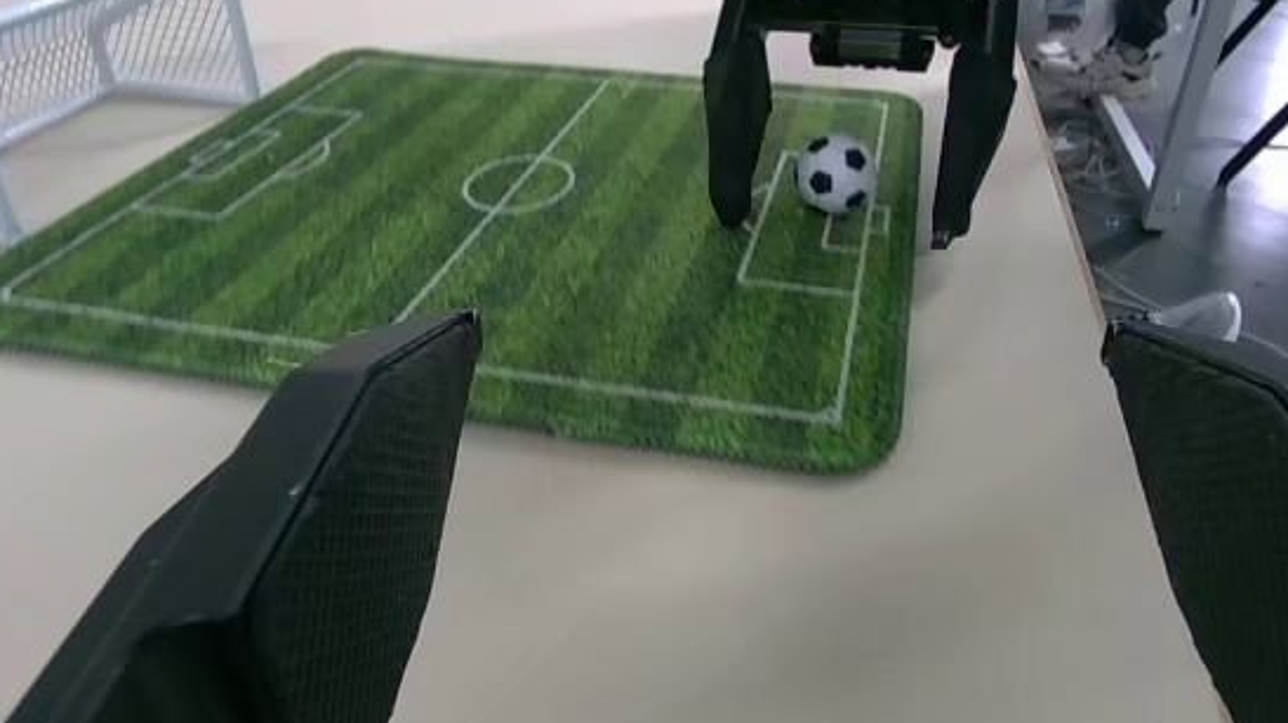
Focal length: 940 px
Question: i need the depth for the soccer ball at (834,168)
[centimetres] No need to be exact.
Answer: 26

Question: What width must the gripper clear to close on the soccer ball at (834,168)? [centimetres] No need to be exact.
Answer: 2

